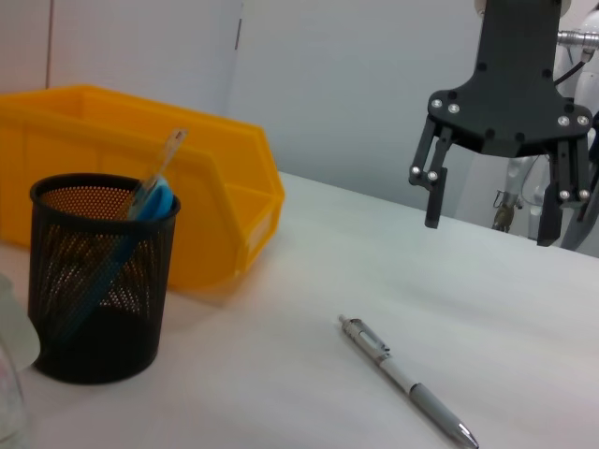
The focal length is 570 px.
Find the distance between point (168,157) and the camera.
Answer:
14.1 inches
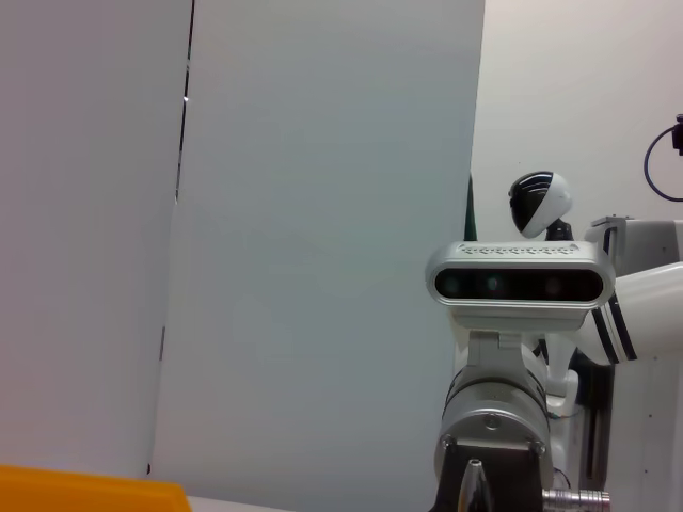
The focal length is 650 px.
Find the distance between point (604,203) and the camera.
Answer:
109.0 inches
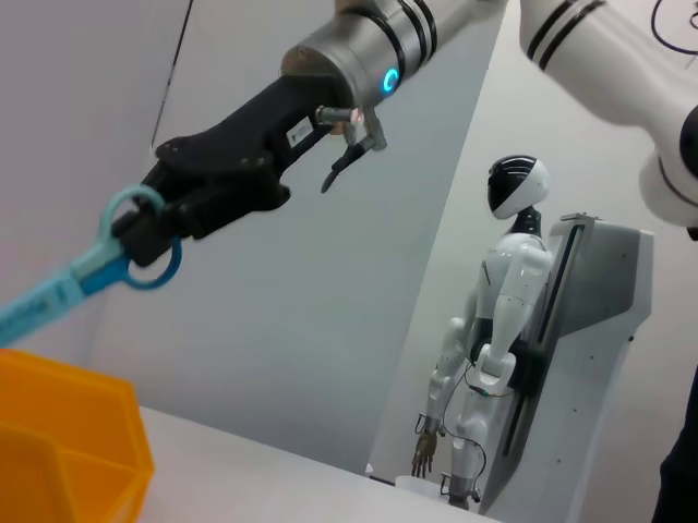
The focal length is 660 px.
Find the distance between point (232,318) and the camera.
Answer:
35.0 inches
